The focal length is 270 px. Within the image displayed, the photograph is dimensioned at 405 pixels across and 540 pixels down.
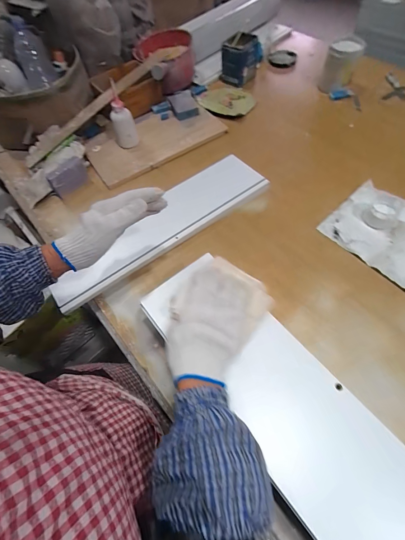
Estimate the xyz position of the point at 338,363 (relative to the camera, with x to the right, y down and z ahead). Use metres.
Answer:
(0.238, 0.163, 0.475)

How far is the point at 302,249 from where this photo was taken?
603mm

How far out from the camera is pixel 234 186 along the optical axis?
2.180 feet

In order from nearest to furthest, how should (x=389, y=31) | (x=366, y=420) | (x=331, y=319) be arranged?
(x=366, y=420) → (x=331, y=319) → (x=389, y=31)

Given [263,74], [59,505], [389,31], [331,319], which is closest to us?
[59,505]

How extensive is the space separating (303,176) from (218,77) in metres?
0.545

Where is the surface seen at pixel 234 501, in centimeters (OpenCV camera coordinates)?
(2.8, 20.1, 23.7)

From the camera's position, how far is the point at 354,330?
50.2 centimetres

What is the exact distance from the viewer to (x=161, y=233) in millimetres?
616

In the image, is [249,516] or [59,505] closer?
[59,505]

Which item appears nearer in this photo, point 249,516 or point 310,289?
point 249,516

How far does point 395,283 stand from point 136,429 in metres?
0.530

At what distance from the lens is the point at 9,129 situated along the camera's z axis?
2.639 feet

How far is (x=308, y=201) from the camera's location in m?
0.664

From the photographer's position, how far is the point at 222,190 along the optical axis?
0.660m

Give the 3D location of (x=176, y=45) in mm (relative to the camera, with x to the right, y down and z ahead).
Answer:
(-90, -786, 949)

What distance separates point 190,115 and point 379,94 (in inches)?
23.45

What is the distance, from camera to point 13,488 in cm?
14.5

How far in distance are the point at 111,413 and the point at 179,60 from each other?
38.68 inches

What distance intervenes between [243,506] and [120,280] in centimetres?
44.3

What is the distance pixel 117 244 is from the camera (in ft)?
2.013

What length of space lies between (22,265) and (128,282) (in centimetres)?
25.7

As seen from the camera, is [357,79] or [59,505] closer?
[59,505]
